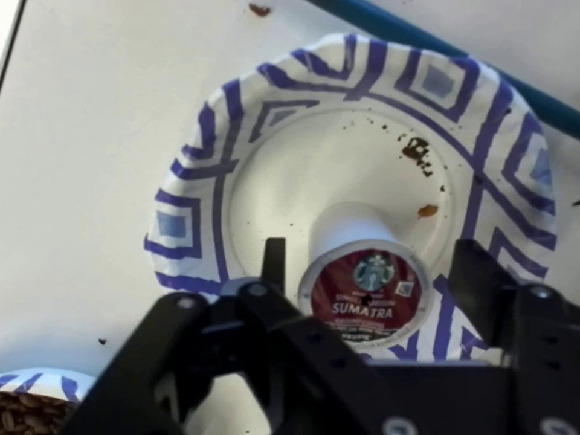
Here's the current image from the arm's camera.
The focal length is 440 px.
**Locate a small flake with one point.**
(428, 211)

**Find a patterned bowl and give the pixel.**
(308, 159)

